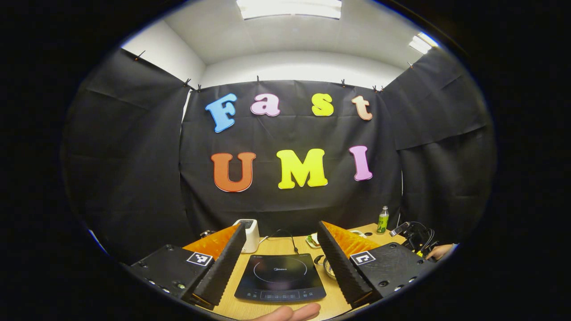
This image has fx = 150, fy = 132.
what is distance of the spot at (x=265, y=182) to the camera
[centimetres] In camera coordinates, the spot at (x=265, y=182) has a depth of 90.9 centimetres.
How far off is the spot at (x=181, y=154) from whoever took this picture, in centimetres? The camera sees the spot at (x=181, y=154) at a depth of 83.7 centimetres.
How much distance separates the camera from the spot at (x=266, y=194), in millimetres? Relative to the camera, the spot at (x=266, y=194) sits at a depth of 892 millimetres.
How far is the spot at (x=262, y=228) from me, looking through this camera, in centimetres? The z-distance from the camera to the spot at (x=262, y=228) is 83.1 centimetres.
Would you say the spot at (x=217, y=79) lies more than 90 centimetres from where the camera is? Yep
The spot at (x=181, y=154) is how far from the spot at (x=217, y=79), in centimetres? The straight-line distance between the spot at (x=217, y=79) and the spot at (x=181, y=154) is 150.4 centimetres.
